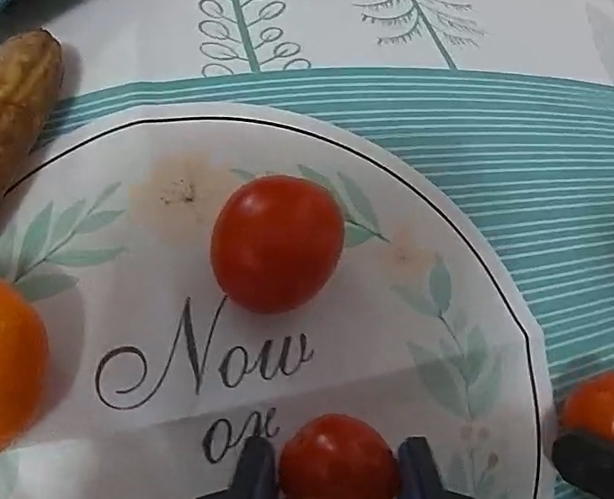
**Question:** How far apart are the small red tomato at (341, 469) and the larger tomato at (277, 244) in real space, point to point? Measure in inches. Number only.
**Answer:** 2.1

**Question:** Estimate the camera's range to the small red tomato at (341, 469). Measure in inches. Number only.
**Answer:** 4.1

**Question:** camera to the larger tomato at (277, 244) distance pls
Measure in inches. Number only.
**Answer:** 4.8

